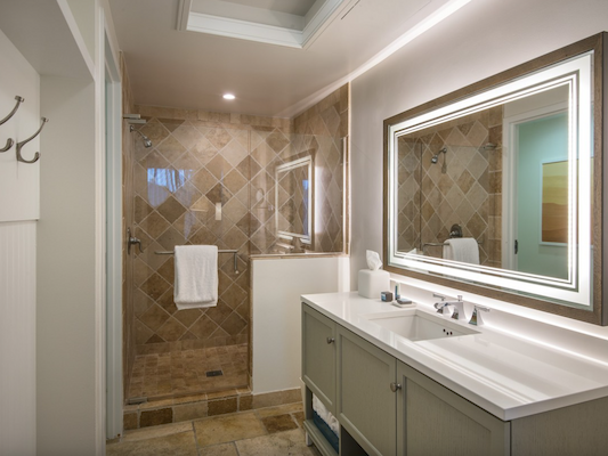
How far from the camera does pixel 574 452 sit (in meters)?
1.14

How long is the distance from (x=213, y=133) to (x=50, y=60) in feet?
5.50

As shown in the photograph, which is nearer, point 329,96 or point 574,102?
point 574,102

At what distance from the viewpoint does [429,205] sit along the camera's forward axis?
2.21 m

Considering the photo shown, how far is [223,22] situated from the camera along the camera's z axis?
2324 millimetres

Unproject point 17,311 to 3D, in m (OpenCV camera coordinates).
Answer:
(-0.86, 0.25, 1.29)

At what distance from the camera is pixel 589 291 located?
52.8 inches

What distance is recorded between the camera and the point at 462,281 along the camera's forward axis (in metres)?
1.92

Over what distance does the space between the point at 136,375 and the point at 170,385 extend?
35 cm

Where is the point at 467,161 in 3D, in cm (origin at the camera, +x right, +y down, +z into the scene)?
(74, -30, 193)

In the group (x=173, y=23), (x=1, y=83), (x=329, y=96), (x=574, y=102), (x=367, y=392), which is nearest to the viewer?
(x=1, y=83)

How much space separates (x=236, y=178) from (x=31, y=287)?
1.65m

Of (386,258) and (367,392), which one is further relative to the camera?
(386,258)

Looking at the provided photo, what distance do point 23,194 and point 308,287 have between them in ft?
6.46

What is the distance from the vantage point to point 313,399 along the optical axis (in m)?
2.43

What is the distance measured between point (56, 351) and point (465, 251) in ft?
5.54

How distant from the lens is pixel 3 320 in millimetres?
1200

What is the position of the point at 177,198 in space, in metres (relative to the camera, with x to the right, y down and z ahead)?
(-0.86, -0.20, 2.89)

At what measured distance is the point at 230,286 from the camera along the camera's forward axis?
314 cm

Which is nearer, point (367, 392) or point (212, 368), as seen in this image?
point (367, 392)

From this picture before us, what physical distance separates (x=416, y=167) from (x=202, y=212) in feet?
4.84

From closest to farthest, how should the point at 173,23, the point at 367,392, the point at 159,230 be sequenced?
the point at 367,392 < the point at 173,23 < the point at 159,230

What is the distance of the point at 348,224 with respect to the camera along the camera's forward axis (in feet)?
10.0
